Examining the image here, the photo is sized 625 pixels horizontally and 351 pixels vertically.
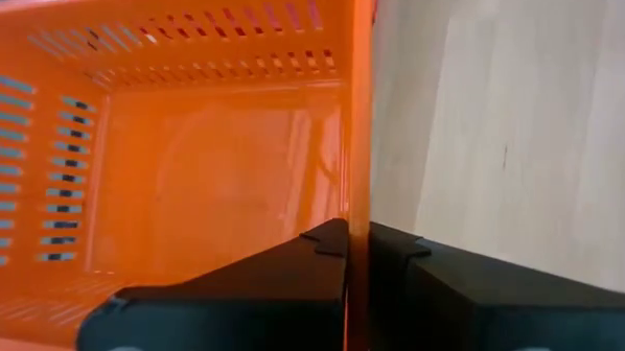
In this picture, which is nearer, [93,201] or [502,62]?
[93,201]

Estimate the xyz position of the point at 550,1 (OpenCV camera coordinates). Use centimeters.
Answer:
(25.7, -18.8, 35.8)

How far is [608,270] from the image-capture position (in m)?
0.314

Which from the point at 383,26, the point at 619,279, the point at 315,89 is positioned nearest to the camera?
the point at 315,89

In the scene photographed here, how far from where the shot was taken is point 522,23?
14.35 inches

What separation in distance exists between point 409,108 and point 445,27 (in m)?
0.104

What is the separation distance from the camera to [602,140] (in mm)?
325

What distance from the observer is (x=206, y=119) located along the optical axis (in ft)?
0.775

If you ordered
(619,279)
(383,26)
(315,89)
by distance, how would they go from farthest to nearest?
(383,26) → (619,279) → (315,89)

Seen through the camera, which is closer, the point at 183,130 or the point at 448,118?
the point at 183,130

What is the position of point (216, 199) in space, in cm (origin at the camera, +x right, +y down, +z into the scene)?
(-6.3, 1.6, 22.5)

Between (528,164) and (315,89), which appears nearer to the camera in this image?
(315,89)

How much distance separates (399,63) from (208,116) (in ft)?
0.821

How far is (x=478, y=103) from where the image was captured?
36.5 centimetres

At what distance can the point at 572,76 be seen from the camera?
343 millimetres

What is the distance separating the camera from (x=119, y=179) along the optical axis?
0.806ft

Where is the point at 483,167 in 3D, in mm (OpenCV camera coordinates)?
(181, -8, 353)

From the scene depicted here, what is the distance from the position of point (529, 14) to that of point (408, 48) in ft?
0.435

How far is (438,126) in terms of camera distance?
37.3 centimetres

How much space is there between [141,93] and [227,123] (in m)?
0.077

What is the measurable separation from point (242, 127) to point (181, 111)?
51mm

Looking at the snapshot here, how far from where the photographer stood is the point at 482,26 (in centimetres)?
37.6

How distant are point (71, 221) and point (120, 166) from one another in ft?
0.163
